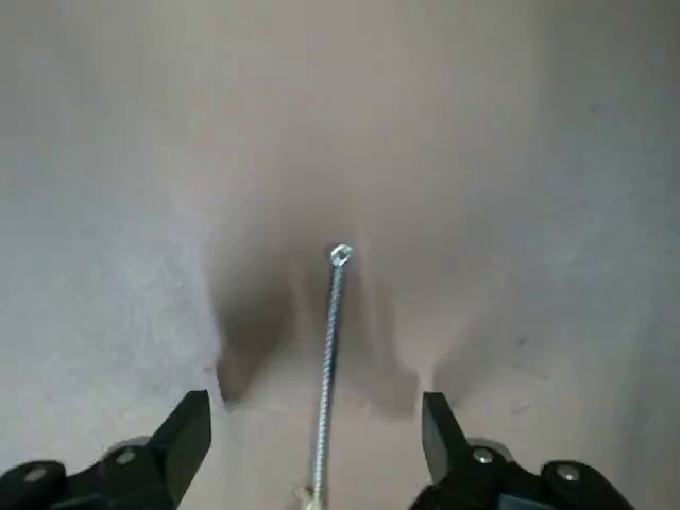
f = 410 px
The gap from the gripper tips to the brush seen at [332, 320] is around 3 cm.
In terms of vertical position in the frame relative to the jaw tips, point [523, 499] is further down.
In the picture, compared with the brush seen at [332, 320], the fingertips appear lower.
